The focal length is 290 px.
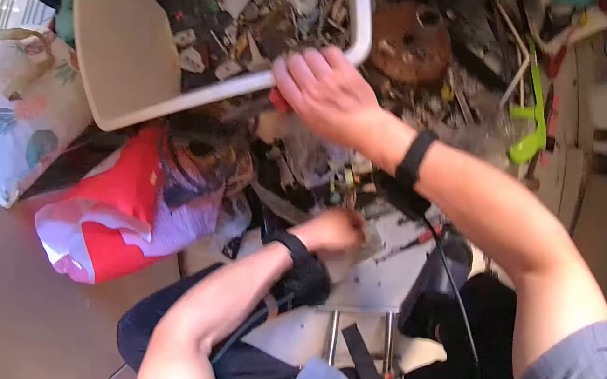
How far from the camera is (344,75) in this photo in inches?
11.79

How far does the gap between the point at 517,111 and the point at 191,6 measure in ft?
2.611

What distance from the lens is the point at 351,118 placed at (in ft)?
1.012

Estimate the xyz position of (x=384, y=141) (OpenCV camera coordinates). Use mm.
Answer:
(88, -52, 303)

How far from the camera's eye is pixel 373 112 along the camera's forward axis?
30.3cm

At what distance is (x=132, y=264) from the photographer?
0.403m

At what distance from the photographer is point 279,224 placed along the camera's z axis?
63.9 cm

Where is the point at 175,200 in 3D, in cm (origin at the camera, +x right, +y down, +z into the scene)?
(-24.6, 2.4, 51.4)

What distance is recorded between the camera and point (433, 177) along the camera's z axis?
10.42 inches

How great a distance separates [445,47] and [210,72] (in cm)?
53.4

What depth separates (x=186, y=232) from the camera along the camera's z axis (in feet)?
1.640

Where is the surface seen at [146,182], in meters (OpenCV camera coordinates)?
(-0.260, -0.007, 0.423)

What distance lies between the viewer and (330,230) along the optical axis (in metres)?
0.446

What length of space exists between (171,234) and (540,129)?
2.484ft

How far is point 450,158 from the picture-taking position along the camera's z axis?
25.6cm
